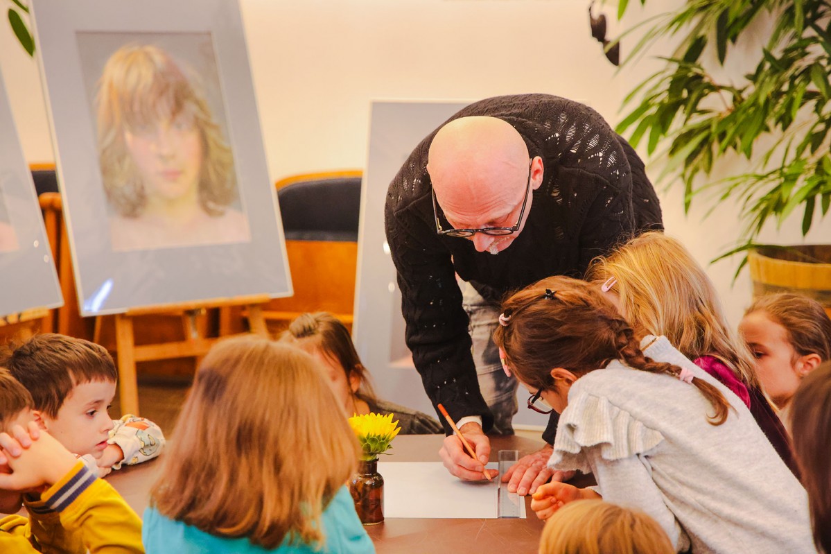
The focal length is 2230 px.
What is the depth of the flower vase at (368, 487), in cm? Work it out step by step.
Edges: (361, 461), (377, 524)
Real span ≈ 9.9 cm
Apparent span = √((377 − 361)² + (524 − 461)²) = 65 px
Depth = focal length × real span ÷ apparent span = 2230 × 9.9 ÷ 65 = 339.6 cm
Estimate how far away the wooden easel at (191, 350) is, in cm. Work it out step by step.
Edges: (115, 354), (268, 335)
Real span ≈ 34.1 cm
Apparent span = √((268 − 115)² + (354 − 335)²) = 154 px
Depth = focal length × real span ÷ apparent span = 2230 × 34.1 ÷ 154 = 493.8 cm
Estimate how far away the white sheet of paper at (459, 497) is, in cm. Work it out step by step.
Edges: (383, 496), (524, 497)
Real span ≈ 22.0 cm
Apparent span = √((524 − 383)² + (497 − 496)²) = 141 px
Depth = focal length × real span ÷ apparent span = 2230 × 22.0 ÷ 141 = 347.9 cm
